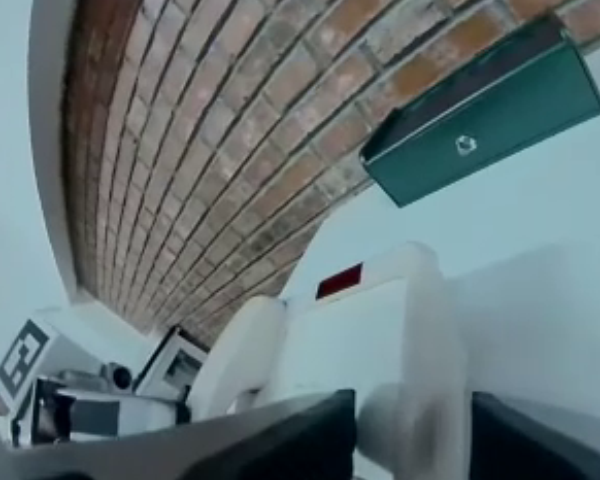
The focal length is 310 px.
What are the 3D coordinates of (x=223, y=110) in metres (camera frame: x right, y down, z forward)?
(-0.152, -0.240, 0.590)

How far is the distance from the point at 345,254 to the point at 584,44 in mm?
418

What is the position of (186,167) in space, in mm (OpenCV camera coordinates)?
(-273, -167, 762)

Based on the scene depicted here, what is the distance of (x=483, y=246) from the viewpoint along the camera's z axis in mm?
197

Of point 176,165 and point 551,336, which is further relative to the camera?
point 176,165

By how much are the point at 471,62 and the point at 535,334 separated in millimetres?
352

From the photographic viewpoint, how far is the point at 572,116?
179 mm

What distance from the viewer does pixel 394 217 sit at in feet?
1.179

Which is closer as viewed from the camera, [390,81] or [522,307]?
[522,307]

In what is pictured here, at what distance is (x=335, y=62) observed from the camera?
16.85 inches

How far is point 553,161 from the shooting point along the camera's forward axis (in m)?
0.184

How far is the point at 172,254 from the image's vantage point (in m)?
1.132

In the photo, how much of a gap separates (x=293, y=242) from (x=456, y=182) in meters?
0.511

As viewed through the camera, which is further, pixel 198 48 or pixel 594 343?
pixel 198 48

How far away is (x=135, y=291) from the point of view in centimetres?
168.6

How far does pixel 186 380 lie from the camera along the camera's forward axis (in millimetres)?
1743

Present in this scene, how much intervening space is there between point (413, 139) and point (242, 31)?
1.183 ft

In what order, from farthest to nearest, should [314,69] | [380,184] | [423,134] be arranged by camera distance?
[314,69], [380,184], [423,134]

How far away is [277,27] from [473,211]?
0.403 meters

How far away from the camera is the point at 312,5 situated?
0.388m

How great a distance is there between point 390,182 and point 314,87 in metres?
0.236

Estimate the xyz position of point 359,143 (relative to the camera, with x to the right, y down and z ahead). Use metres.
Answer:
(0.092, -0.161, 0.499)

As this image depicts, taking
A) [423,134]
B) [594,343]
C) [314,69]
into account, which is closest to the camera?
[594,343]
